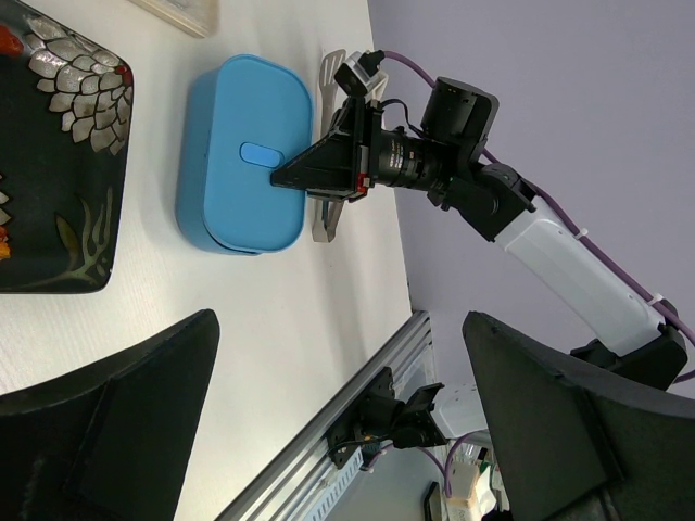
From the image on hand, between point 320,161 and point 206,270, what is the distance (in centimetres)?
16.2

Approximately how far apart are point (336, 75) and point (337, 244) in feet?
0.822

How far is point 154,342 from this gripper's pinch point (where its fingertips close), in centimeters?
6.3

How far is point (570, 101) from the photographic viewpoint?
2.216ft

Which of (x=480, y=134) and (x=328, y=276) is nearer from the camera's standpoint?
(x=480, y=134)

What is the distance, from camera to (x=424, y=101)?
0.789m

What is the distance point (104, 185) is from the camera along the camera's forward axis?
0.330 m

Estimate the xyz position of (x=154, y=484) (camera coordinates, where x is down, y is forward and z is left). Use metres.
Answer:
(0.052, 0.099, 0.046)

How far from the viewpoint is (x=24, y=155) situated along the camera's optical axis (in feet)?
0.963

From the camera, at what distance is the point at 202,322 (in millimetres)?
130

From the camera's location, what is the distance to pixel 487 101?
16.22 inches

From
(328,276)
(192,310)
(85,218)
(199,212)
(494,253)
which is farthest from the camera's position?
(494,253)

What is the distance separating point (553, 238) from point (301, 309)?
317 mm

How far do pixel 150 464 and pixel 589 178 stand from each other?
2.531 feet

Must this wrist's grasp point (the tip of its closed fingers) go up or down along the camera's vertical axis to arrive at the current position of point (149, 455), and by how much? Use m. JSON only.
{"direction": "down", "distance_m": 0.024}

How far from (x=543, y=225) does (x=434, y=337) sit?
564mm

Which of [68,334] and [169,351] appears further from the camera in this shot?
[68,334]

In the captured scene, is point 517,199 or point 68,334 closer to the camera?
point 68,334

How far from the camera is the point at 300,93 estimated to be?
18.31 inches

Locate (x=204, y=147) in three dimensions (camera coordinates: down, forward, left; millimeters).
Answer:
(-111, 398, 136)

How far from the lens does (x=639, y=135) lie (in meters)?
0.645

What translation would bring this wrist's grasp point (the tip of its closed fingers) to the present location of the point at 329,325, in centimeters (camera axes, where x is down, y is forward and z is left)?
(7.0, 47.3, 2.7)

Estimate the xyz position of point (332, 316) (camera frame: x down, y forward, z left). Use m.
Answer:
(0.077, 0.631, 0.024)

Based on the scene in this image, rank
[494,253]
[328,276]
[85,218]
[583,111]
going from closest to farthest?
[85,218] → [328,276] → [583,111] → [494,253]

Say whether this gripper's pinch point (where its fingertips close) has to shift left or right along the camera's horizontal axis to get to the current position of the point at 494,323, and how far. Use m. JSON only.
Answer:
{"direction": "right", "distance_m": 0.045}

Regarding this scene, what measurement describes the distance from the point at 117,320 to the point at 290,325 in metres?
0.227

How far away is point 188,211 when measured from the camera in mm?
400
